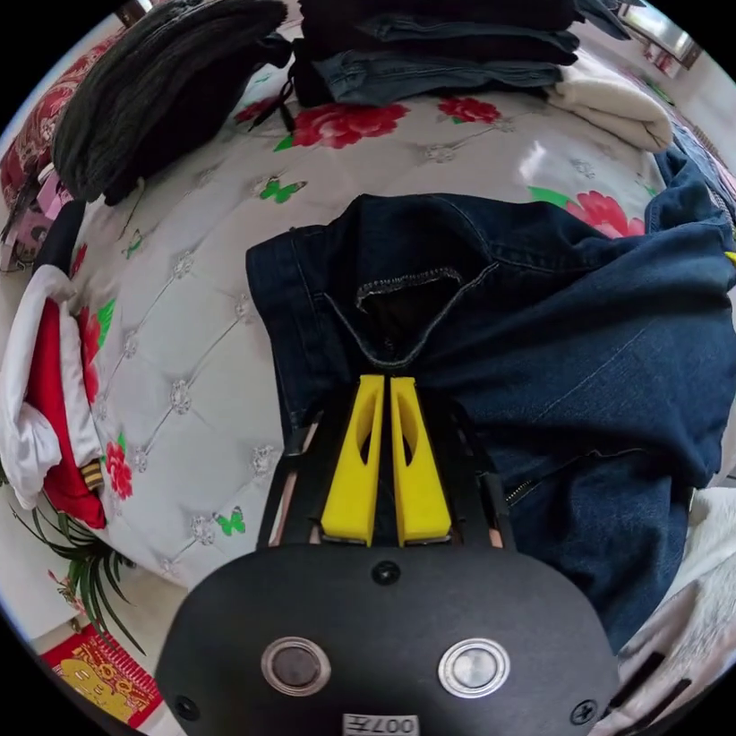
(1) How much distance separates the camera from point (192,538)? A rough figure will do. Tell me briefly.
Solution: Measured from the camera, point (192,538) is 205 mm away.
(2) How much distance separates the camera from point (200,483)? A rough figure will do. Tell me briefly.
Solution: Measured from the camera, point (200,483) is 213 mm away.
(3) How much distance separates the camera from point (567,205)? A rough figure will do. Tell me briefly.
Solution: Measured from the camera, point (567,205) is 186 mm away.
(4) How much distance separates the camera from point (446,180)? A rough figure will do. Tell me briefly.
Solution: Measured from the camera, point (446,180) is 207 mm away.
